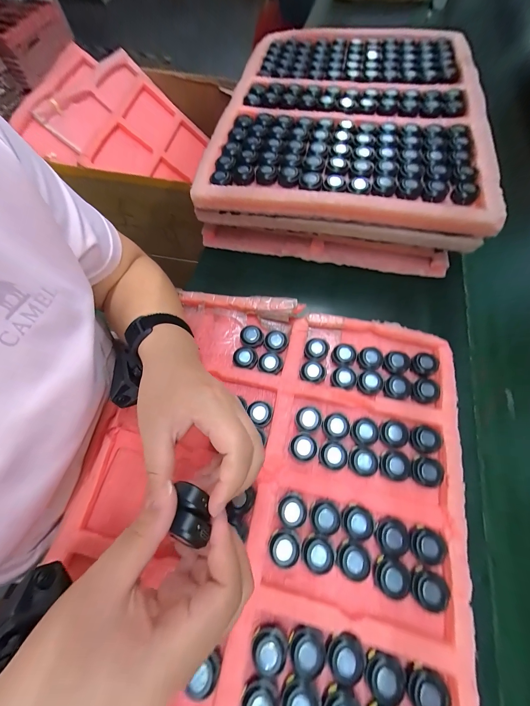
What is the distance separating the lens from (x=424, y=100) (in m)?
0.401

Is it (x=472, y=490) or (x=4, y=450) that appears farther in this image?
(x=472, y=490)

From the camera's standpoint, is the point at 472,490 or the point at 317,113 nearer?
the point at 472,490

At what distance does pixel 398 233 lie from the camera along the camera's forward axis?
0.326 metres

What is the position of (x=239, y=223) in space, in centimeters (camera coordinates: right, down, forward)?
(-3.6, -18.6, 36.3)

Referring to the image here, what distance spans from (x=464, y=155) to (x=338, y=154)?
17.1 centimetres

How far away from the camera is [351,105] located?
0.417 m

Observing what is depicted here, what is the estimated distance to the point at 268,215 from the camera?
337mm

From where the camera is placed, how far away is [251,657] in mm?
210

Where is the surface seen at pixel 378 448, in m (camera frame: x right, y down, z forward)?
(0.124, 0.104, 0.276)

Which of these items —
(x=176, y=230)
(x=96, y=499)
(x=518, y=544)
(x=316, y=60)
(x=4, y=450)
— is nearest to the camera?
(x=4, y=450)

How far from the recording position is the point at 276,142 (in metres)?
0.373

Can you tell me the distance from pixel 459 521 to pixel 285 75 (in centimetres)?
71.9

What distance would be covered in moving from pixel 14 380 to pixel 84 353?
51 millimetres

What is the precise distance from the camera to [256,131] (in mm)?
388

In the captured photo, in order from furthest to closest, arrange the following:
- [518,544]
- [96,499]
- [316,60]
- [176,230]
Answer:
[518,544] → [176,230] → [316,60] → [96,499]

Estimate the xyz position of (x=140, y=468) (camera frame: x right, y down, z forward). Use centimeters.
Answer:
(-13.8, 12.9, 28.1)

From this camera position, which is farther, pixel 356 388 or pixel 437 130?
pixel 437 130

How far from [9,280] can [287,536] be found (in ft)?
0.994

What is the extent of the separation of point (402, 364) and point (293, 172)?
0.937 ft

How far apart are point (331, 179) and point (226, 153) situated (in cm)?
15.8

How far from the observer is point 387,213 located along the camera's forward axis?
1.001 ft

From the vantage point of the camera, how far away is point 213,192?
33.6 cm
